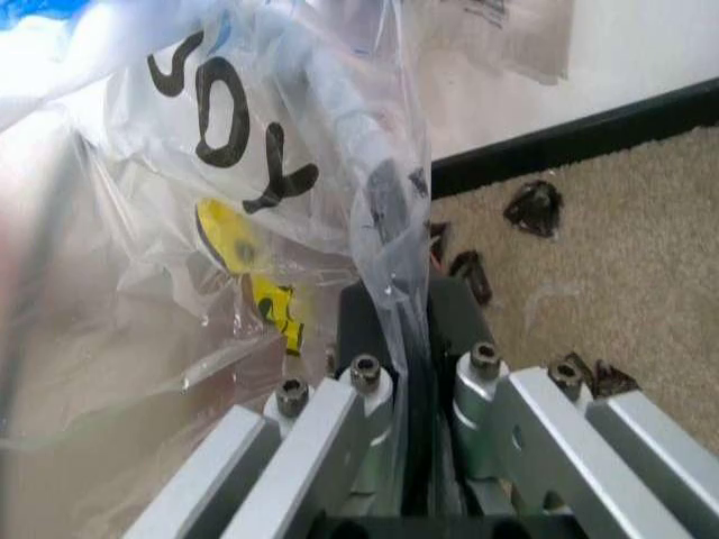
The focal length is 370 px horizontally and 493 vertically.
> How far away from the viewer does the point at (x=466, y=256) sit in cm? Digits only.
47.2
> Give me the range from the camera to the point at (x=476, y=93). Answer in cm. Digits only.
42.0
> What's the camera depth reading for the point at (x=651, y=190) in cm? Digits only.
41.1
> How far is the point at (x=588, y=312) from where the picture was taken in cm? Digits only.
39.1
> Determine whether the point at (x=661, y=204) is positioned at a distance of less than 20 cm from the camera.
no
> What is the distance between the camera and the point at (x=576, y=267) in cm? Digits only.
41.3
